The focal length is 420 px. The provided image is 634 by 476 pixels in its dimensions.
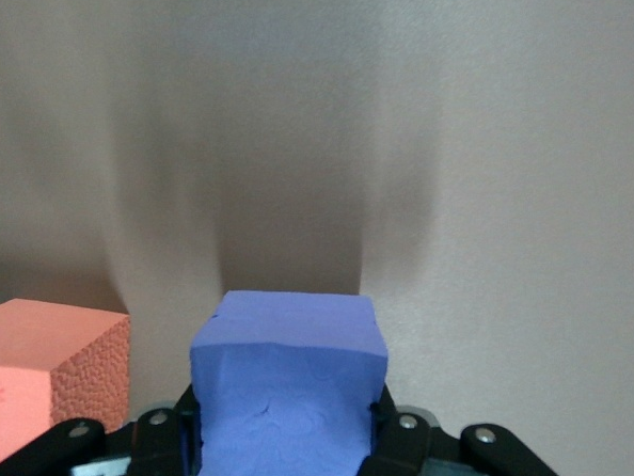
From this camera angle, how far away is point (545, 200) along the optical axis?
0.601ft

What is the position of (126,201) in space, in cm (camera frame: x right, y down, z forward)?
(-9.1, -1.8, 19.8)

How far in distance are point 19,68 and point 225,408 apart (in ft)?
0.597

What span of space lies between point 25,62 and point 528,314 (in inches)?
10.27

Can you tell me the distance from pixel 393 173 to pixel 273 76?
6.8cm

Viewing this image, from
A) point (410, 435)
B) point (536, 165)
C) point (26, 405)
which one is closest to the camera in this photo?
point (410, 435)

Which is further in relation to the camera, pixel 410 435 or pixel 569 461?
pixel 569 461

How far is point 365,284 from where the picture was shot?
196mm

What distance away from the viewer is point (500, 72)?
0.572 ft

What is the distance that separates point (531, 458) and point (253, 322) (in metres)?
0.085

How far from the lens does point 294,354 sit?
0.119m

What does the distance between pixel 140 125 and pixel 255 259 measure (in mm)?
82

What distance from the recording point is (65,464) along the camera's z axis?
0.097m

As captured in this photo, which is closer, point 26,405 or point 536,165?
point 26,405

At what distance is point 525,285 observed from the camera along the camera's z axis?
0.191m

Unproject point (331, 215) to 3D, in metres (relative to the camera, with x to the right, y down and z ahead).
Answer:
(0.007, -0.011, 0.191)

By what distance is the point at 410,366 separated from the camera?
7.97 inches

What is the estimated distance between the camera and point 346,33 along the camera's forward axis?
17.6 cm

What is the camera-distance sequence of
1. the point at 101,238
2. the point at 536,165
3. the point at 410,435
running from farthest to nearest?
the point at 101,238 > the point at 536,165 > the point at 410,435

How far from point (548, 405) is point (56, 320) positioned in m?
0.241

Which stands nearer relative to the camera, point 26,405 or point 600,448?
point 26,405

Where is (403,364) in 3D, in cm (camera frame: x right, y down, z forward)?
(4.3, 6.2, 20.2)

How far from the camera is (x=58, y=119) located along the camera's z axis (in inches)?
7.58
